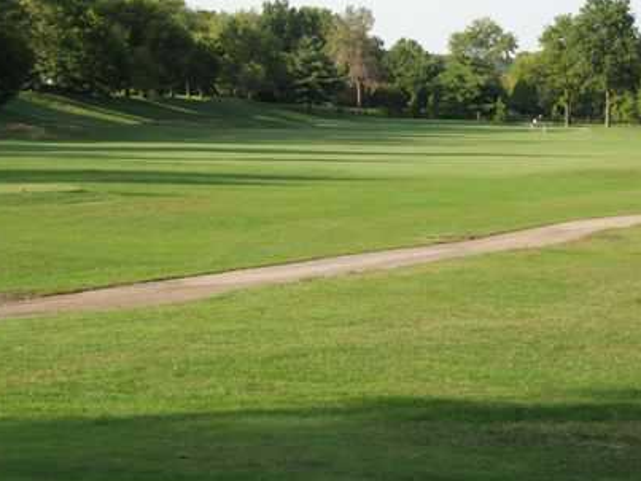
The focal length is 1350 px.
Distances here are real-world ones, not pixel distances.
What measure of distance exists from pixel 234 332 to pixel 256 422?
5.40 meters

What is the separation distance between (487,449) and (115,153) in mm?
53047

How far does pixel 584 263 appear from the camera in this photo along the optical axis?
84.9 feet

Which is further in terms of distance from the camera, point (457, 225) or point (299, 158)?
point (299, 158)

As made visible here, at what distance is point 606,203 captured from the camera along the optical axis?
42071 mm

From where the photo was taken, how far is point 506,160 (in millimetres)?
68634

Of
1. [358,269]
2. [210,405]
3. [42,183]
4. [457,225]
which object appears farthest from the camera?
[42,183]

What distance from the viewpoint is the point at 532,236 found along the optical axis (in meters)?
31.5

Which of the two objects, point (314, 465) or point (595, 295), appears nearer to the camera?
point (314, 465)

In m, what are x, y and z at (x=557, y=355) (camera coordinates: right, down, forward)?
(2.79, 1.36, 15.91)

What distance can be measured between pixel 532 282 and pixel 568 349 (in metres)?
6.52

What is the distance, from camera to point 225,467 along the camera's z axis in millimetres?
10426

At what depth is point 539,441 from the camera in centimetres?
1173

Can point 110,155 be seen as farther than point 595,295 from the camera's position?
Yes

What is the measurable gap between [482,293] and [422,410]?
28.3 feet

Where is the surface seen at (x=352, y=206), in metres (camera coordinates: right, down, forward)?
(0.90, -0.96, 38.11)

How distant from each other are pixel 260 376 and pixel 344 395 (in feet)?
4.28

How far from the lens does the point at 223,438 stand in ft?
38.1

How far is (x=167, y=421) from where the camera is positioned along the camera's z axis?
488 inches

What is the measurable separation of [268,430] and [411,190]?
33.4m

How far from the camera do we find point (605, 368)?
1520 centimetres

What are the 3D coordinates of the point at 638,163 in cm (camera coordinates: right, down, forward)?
(1619, -392, 6831)

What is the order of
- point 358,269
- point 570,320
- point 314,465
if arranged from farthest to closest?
point 358,269, point 570,320, point 314,465
